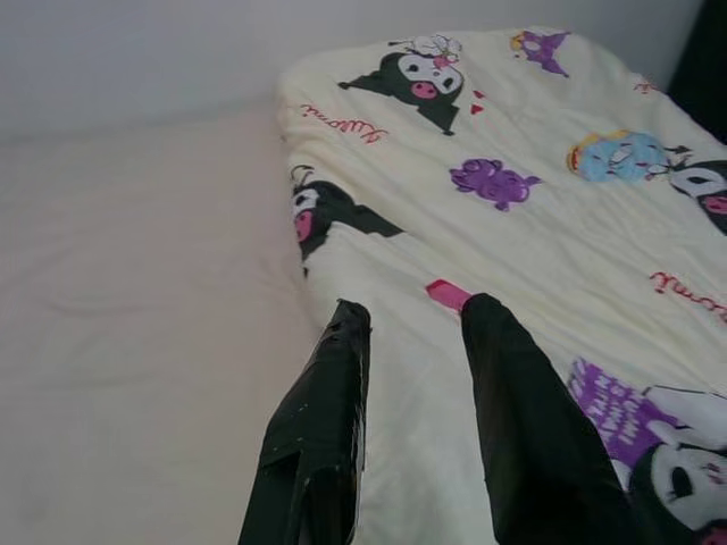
- If you stretched a string from the spot at pixel <434, 469> straight to the spot at pixel <574, 116>, how long would it be?
- 0.608 meters
- Report the depth value at the spot at pixel <515, 368>.
- 0.077 meters
- Roughly how far is the spot at pixel <593, 111> from the spot at pixel <657, 483> in the actual scene?
- 0.577 meters
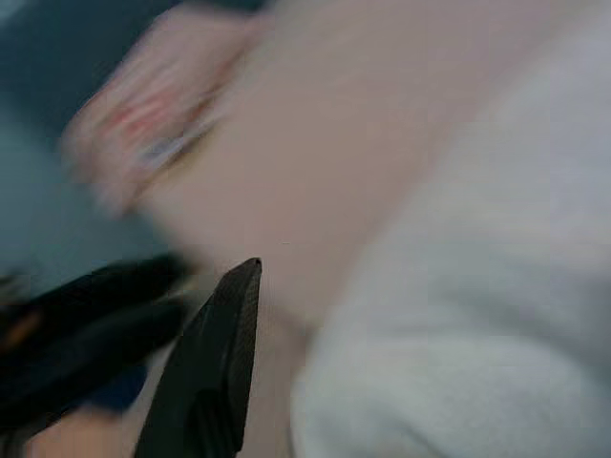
- If you stretched a string from the spot at pixel <79, 304> straight to the spot at pixel <204, 361>, how long would it be?
- 0.123 meters
- Report the depth value at the spot at pixel <141, 39>.
- 0.926 meters
- Roughly how far is the spot at pixel <191, 112> from the spot at pixel <53, 376> in the actual scene?
- 0.820 meters
